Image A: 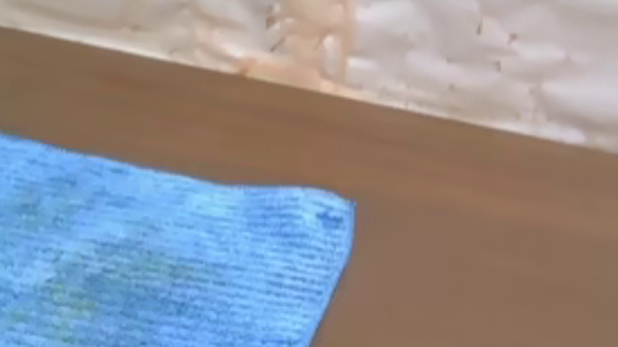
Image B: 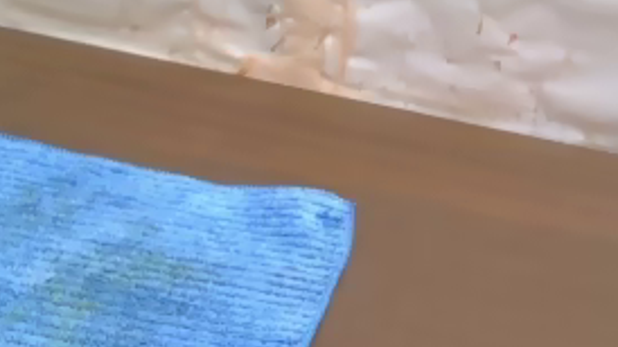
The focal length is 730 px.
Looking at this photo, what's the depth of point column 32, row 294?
roughly 14.7 inches

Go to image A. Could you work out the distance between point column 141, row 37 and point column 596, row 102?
roughly 15.2 inches

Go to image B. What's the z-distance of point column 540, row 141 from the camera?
roughly 23.5 inches

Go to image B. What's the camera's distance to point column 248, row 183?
roughly 19.1 inches

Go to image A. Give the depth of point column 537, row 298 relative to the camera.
roughly 16.0 inches

